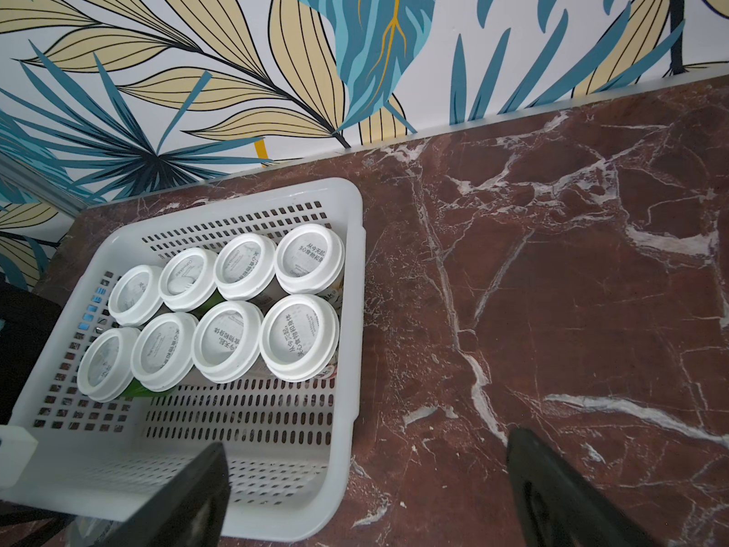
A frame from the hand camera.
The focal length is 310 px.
**Question:** If you had to point to where the basket near (112, 449) is, would you point left or right of centre?
**Answer:** left

**Question:** Going by the picture, should the basket near (112, 449) be shifted right or left to make it more off-centre?
**Answer:** left

